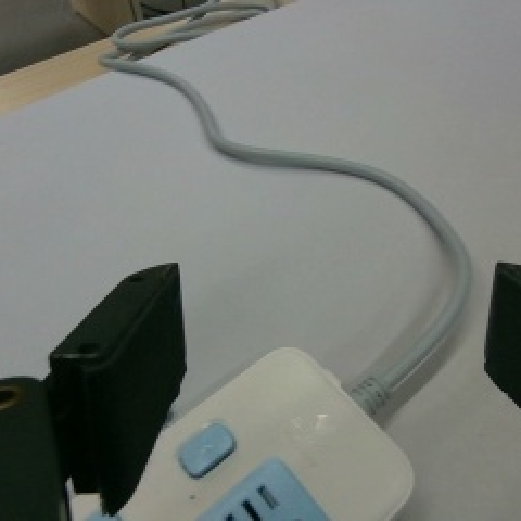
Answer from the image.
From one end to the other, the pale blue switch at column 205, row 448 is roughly 1.9 centimeters.
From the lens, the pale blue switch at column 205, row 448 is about 15.8 centimeters away.
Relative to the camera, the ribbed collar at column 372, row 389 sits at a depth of 18.3 centimeters.
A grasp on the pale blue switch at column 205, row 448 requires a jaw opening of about 1.2 centimeters.
